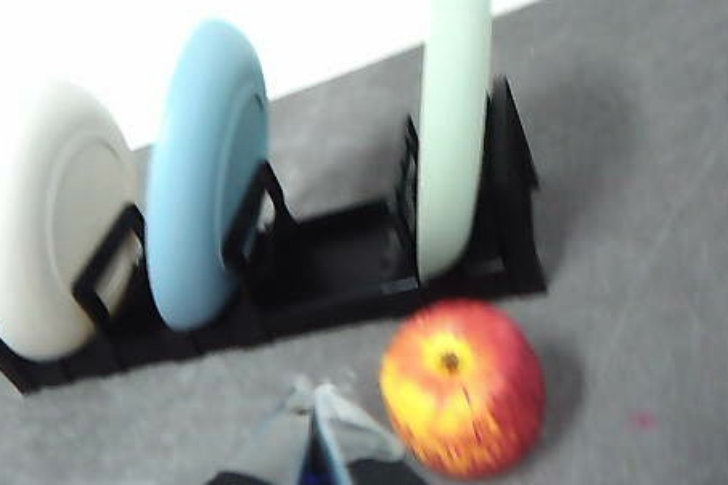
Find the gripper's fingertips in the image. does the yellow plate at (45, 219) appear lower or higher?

The yellow plate at (45, 219) is higher in the image.

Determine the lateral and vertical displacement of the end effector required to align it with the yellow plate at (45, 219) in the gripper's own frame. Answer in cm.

The gripper should go 17 centimeters to the left and 7 centimeters down.

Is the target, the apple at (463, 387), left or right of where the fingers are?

Easy: right.

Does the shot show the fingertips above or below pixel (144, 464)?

In the shot, the fingertips are above pixel (144, 464).

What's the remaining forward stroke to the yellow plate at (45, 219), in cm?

Around 33 centimeters to go.

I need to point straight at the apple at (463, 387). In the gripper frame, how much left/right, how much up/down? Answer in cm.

The in-plane displacement from the gripper axis to the apple at (463, 387) amounts to 6 centimeters to the right and 8 centimeters down.

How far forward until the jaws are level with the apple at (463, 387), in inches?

The apple at (463, 387) is 6 inches ahead.

